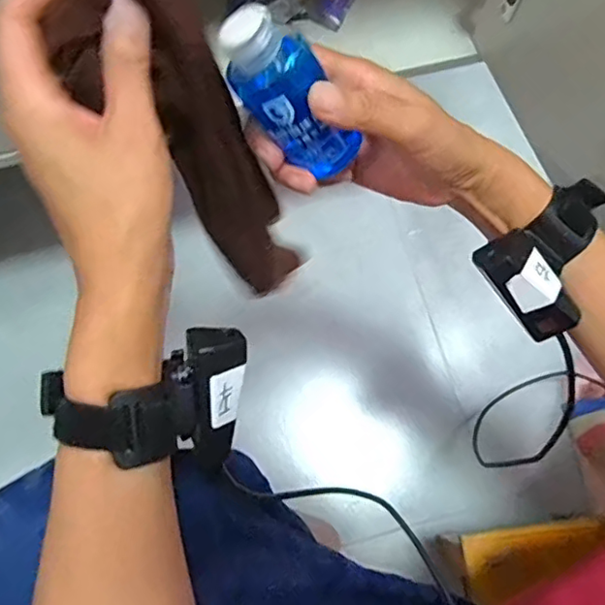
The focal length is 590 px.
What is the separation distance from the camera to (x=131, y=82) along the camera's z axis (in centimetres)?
25.8

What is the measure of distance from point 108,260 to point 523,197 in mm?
244

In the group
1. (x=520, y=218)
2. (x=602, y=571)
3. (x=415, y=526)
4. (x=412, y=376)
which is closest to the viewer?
(x=520, y=218)

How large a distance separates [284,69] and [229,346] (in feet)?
0.48

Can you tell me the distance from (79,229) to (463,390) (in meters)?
0.70

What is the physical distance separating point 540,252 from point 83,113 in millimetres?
265

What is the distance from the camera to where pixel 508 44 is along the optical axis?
1.705 feet

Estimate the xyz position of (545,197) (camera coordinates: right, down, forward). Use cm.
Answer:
(14.9, -6.5, 35.8)

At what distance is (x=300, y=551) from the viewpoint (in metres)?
0.42

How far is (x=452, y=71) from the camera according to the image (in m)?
0.60

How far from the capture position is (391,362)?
0.89m

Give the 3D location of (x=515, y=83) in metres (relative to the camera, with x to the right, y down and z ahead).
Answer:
(0.195, -0.201, 0.527)

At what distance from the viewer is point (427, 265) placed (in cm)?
87.0

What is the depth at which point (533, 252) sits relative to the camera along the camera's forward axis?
1.132 ft

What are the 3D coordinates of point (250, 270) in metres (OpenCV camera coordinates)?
(-0.035, -0.022, 0.403)

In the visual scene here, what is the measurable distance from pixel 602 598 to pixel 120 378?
32.8 cm

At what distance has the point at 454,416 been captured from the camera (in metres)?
0.85

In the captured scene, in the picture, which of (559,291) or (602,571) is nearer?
(559,291)

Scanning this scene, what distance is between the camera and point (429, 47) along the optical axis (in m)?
0.61

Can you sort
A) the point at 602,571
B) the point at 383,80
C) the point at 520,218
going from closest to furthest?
the point at 383,80
the point at 520,218
the point at 602,571

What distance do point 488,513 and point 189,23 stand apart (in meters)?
0.72

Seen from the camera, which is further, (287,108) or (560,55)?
(560,55)

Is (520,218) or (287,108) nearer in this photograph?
(287,108)
